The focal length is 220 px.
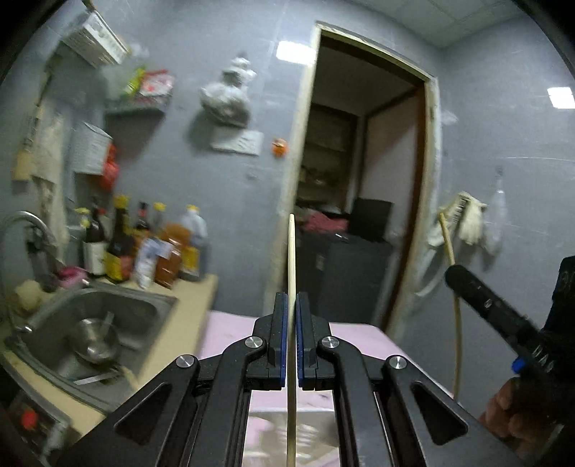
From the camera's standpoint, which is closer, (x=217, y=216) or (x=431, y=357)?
(x=217, y=216)

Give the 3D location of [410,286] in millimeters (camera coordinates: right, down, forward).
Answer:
(631, 228, 1006)

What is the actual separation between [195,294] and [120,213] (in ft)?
1.132

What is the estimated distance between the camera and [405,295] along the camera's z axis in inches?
40.59

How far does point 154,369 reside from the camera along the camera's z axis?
0.947ft

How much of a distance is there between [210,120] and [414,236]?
1.079m

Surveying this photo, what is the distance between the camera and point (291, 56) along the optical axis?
2.217ft

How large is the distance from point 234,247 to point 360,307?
1000 mm

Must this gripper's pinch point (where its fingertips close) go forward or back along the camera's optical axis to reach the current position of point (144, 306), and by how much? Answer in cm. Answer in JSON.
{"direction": "forward", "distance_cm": 37.0}

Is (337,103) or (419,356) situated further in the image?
(337,103)

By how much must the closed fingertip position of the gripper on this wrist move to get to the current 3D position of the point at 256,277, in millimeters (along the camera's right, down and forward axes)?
(-124, 100, 709)

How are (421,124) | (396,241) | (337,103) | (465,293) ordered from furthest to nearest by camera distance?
(337,103), (396,241), (421,124), (465,293)

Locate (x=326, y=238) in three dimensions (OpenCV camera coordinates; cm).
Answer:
(24.2, -2.5, 141.5)

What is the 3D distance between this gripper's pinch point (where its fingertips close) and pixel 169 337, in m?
0.401

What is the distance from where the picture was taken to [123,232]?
54.0 centimetres

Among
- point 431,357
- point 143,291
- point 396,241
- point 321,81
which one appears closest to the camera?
point 143,291

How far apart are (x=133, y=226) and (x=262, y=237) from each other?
51.2 centimetres

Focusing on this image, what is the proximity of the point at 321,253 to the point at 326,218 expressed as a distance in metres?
0.648

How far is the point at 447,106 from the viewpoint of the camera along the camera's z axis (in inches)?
32.72

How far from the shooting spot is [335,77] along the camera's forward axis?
5.064 ft

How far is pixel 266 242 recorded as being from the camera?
82.1 cm

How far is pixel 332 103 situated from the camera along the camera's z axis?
187.5 centimetres

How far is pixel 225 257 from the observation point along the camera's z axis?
2.613ft

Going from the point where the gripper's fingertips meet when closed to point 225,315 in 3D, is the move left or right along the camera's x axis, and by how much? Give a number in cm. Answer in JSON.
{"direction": "left", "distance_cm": 16.1}

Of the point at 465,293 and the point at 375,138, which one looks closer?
the point at 465,293

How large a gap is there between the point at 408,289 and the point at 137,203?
130.7 cm

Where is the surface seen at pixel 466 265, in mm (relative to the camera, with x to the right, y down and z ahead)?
(829, 109, 776)
